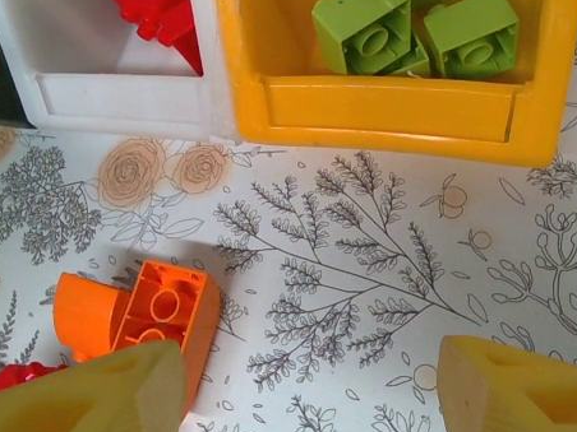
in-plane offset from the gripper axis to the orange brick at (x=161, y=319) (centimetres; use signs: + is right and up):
(-5.7, -6.4)
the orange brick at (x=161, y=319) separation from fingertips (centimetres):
12.0
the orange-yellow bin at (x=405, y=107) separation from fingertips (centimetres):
10.7
